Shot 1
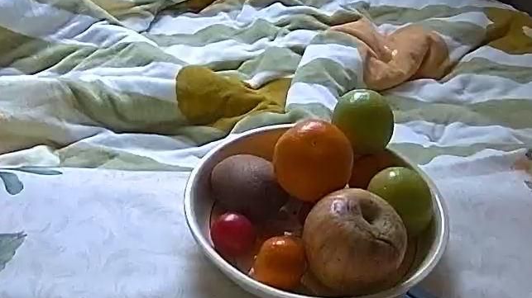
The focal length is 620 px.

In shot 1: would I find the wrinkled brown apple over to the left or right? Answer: right
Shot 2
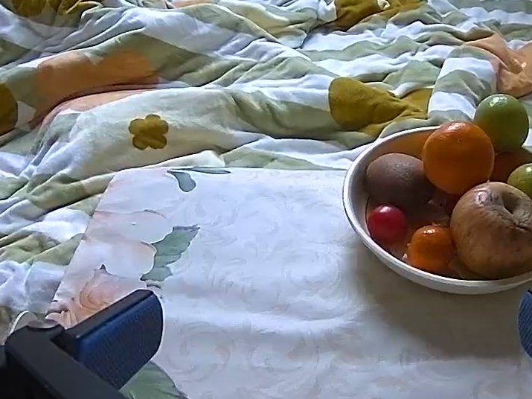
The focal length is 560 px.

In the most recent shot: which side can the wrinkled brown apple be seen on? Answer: right
